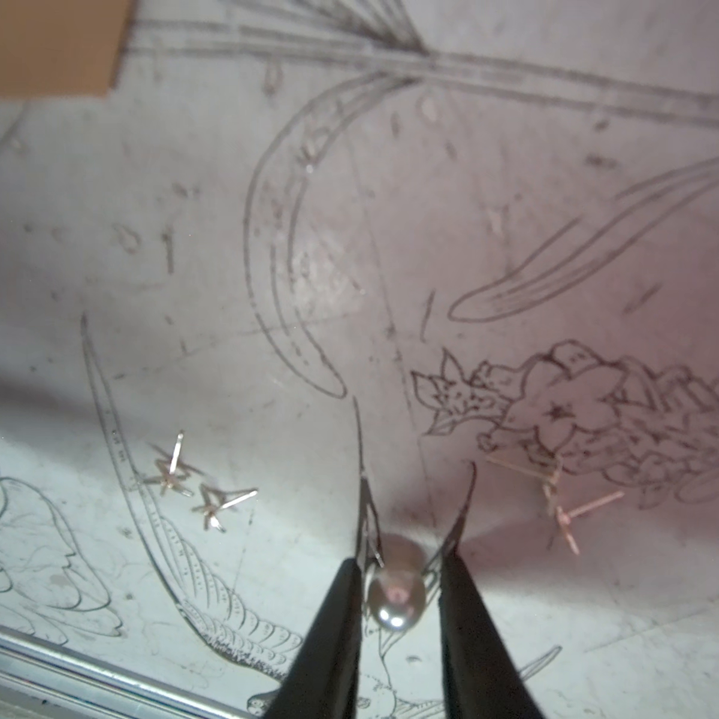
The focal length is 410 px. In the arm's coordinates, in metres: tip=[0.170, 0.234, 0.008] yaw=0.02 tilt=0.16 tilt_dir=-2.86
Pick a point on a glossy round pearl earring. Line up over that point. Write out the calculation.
Glossy round pearl earring: at (395, 600)
Spot straight below the gripper: (401, 582)
Error right in the picture ≈ -0.001 m
Error up in the picture ≈ -0.003 m
Picture right, in the arm's axes = (cos(yaw), sin(yaw)) = (cos(0.02), sin(0.02)) = (1.000, 0.020)
Picture up, in the arm's axes = (-sin(yaw), cos(yaw)) = (-0.020, 1.000)
Move = error right · picture right + error up · picture up = -0.001 · (1.000, 0.020) + (-0.003) · (-0.020, 1.000) = (-0.001, -0.003) m
Goal = tip + move = (0.170, 0.234) + (-0.001, -0.003) = (0.169, 0.231) m
Distance to move = √((-0.001)² + (-0.003)²) = 0.003 m
Lined up before moving (within 0.02 m)? 0.003 < 0.02, so yes
